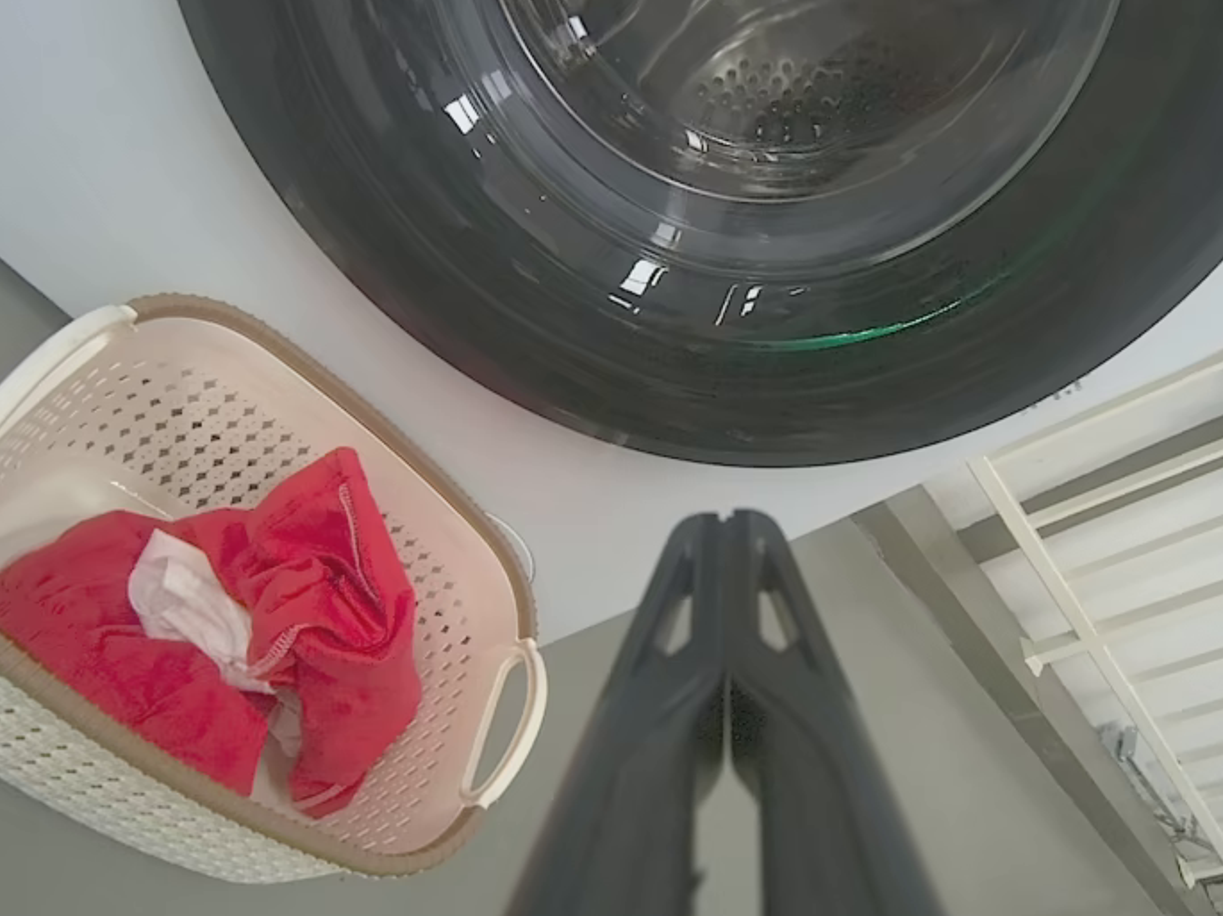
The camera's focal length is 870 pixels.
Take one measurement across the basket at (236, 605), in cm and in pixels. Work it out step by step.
Real size ≈ 23.2 cm
Endpoints: (83, 823), (372, 412)
Size in pixels = √((372 - 83)² + (823 - 412)²) = 502 px
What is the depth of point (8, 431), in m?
0.346
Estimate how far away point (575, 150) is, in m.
0.443
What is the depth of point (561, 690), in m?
0.716
